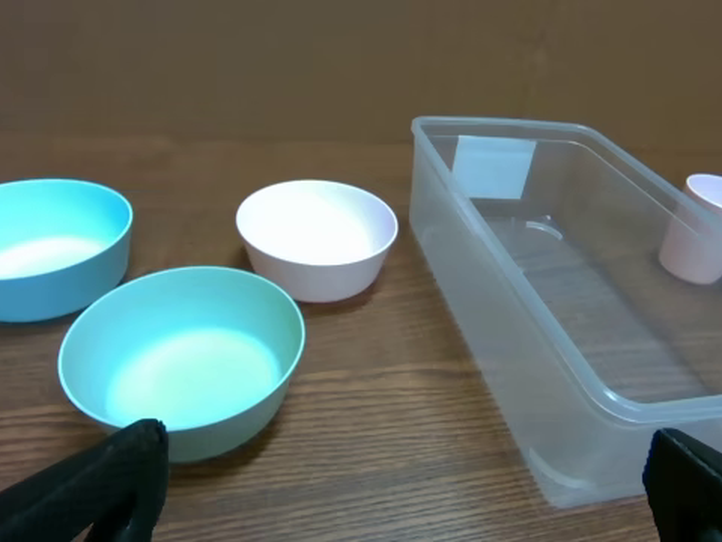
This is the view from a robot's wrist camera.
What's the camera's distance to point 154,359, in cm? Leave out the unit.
31
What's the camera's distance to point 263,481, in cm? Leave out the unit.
26
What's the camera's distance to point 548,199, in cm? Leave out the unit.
48
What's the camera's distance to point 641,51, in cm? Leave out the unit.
61
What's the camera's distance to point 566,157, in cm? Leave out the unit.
46
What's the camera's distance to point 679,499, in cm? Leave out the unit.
8
